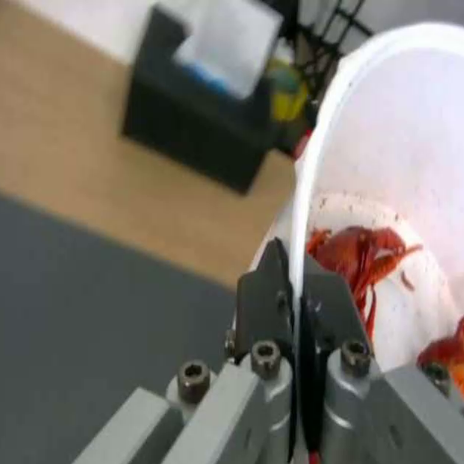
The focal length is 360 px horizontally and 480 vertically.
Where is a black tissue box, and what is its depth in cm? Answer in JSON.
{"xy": [217, 134], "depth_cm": 50.1}
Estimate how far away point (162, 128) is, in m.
0.507
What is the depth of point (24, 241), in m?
0.402
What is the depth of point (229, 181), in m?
0.563
